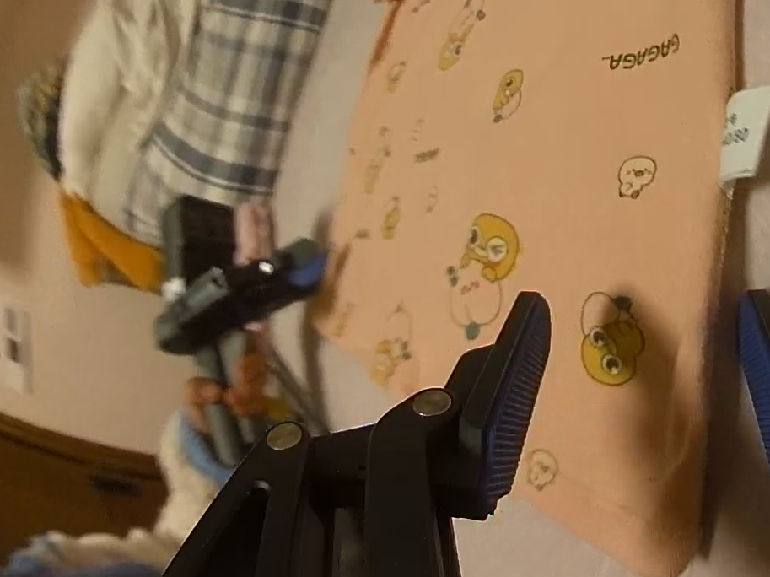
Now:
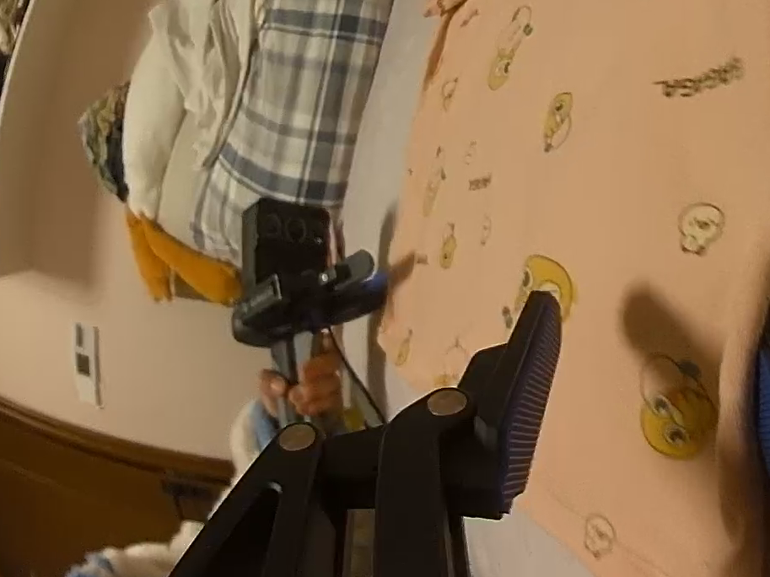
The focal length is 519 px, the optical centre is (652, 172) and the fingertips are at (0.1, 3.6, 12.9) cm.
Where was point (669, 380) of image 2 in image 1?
[605, 314]
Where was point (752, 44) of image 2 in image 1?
[690, 24]
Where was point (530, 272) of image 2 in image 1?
[477, 230]
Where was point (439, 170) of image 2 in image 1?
[383, 148]
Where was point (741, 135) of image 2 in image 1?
[677, 98]
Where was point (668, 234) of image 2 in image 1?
[608, 183]
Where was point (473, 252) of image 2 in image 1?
[419, 220]
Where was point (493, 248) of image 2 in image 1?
[440, 213]
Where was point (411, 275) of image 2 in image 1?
[352, 250]
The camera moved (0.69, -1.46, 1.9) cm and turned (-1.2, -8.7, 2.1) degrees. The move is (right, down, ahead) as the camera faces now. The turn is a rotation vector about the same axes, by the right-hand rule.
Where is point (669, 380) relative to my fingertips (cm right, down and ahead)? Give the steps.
Match in image 1: (605, 314)
Lens distortion: too large to triangulate
Estimated depth ≈ 11.4 cm
Right of the camera ≈ 0.4 cm
Down from the camera ≈ 4.9 cm
Offset = (right, down, depth) - fingertips = (0.4, 4.9, 11.4) - (0.1, 3.6, 12.9) = (0.3, 1.3, -1.5) cm
Between the fingers? yes
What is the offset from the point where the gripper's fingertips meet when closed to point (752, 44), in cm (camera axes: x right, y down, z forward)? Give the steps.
Match in image 1: (690, 24)
Lens distortion: small
Without the rotation = (690, 24) rotated by (1.2, 8.7, -2.1) degrees = (765, 6)
Disparity in y = 6 - 44 = -38 px
Pixels from centre = 6 - 172 = -166 px
Depth = (focal length · move down - pixels from centre · move ahead) / disparity = (519 · (-1.46) - (-166) · 1.9) / (-38) = (-757.74 - (-315.4)) / (-38) = -442.34 / (-38) = 11.6 cm
Right of the camera = (x - centre x) · depth / focal length = (752 - 652) · 11.6 / 519 = 2.2 cm
Down from the camera = (y - centre y) · depth / focal length = (44 - 172) · 11.6 / 519 = -2.9 cm
Offset = (right, down, depth) - fingertips = (2.2, -2.9, 11.6) - (0.1, 3.6, 12.9) = (2.1, -6.5, -1.3) cm
Between the fingers? no
